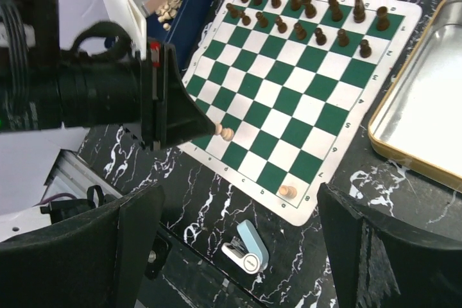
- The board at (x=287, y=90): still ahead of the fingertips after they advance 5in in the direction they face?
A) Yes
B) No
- A) Yes
